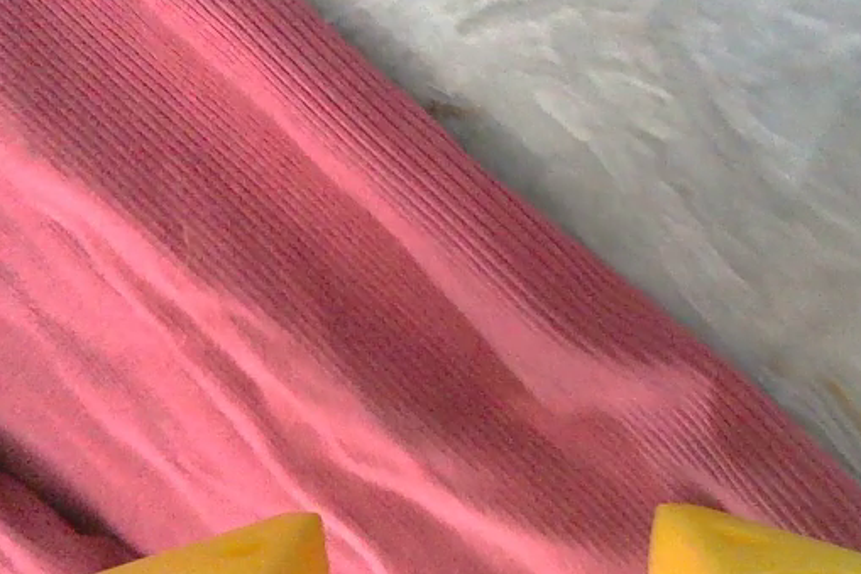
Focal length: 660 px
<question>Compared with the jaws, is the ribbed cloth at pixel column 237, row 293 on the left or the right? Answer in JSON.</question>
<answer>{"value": "left"}</answer>
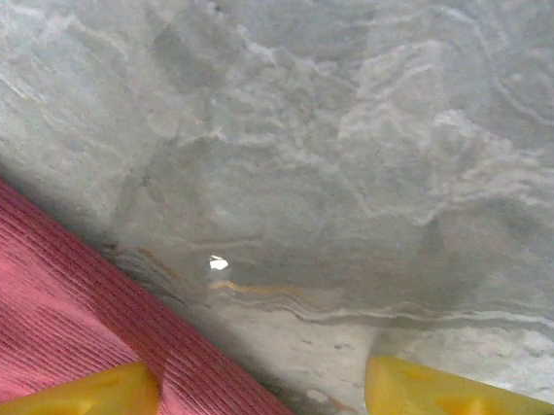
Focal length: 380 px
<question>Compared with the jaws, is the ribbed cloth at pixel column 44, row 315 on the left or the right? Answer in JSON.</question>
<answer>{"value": "left"}</answer>
